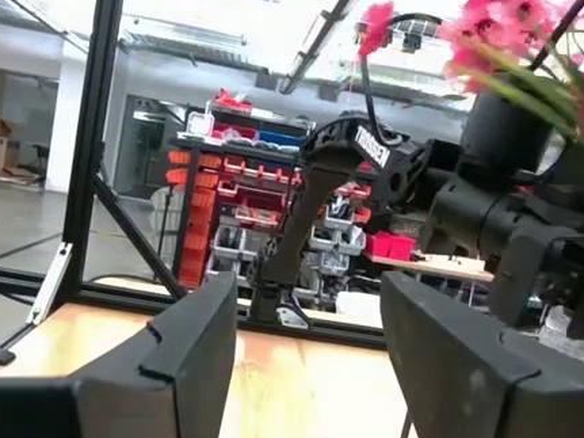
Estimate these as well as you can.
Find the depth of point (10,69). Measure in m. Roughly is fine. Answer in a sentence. It's 4.9 meters away.
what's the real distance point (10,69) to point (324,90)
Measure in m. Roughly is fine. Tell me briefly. About 3.7 meters, straight-line.
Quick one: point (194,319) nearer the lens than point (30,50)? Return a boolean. True
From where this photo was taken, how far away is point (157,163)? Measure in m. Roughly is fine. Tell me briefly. About 4.9 meters from the camera.
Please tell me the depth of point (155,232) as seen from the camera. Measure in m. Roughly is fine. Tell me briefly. 2.6 meters from the camera.
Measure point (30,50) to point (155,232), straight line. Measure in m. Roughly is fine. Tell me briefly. About 3.9 meters apart.
